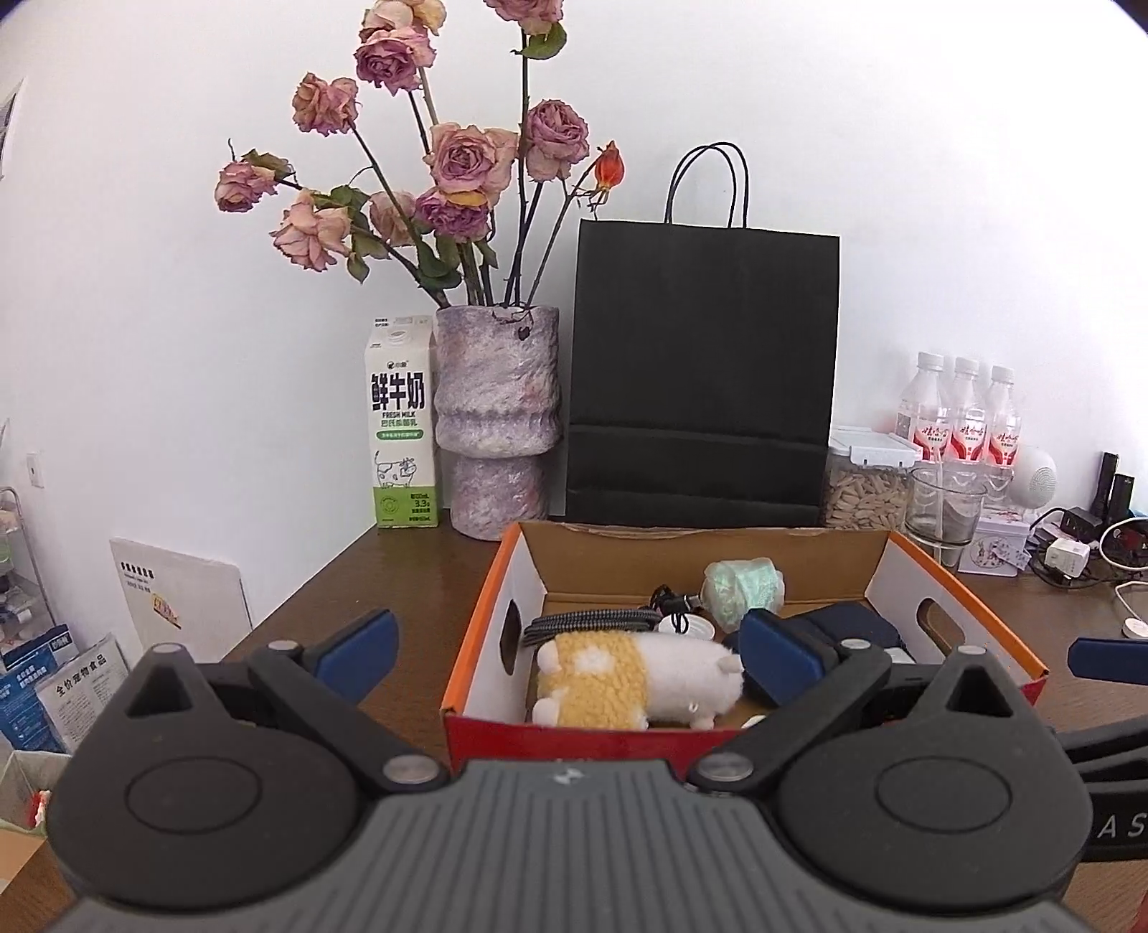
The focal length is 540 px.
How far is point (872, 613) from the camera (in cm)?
35.9
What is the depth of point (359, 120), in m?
0.549
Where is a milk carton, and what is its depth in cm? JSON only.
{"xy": [400, 383], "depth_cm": 54.3}
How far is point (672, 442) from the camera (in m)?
0.507
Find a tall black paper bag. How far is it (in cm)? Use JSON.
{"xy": [703, 331], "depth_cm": 47.7}
